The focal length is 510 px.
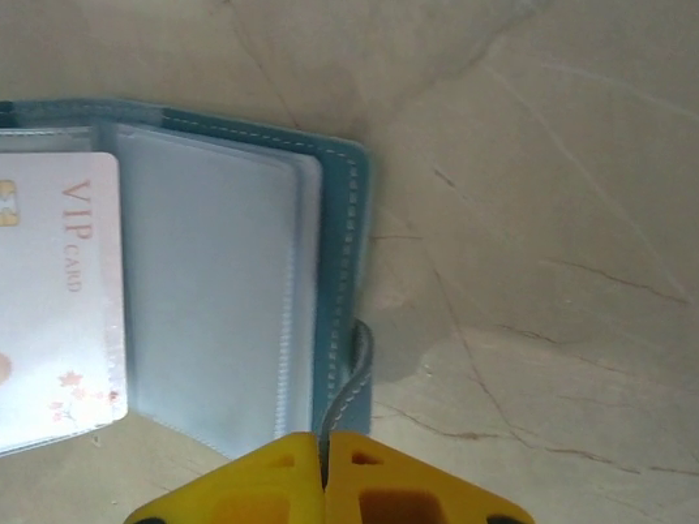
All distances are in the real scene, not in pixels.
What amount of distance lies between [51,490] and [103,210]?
0.634ft

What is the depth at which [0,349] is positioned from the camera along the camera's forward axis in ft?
0.401

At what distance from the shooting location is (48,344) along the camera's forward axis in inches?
5.12

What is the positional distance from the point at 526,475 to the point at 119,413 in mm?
117

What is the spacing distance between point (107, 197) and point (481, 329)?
0.322 feet

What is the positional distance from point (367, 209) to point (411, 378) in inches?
1.69

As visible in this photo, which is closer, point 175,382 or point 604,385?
point 604,385

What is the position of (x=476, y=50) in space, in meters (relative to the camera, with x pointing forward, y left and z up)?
(0.092, -0.022, 0.037)

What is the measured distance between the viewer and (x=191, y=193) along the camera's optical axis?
124 millimetres

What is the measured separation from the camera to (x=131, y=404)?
16.4 centimetres

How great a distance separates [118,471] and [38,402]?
0.090 metres

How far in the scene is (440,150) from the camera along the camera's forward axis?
0.101 metres

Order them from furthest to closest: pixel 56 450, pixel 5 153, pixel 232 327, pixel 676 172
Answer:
pixel 56 450 > pixel 232 327 > pixel 5 153 > pixel 676 172

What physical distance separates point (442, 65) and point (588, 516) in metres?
0.102

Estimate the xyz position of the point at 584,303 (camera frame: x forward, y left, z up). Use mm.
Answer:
(100, -44, -8)

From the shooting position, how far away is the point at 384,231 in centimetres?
11.3

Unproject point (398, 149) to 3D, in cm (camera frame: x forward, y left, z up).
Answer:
(10.5, -1.0, 2.3)

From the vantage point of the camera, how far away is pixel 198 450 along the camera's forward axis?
173mm

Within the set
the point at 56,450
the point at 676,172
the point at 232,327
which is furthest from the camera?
the point at 56,450

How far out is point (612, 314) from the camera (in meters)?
0.098

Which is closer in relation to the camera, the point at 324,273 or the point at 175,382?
the point at 324,273

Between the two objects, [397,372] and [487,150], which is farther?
[397,372]

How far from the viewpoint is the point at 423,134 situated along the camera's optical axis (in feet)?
0.333
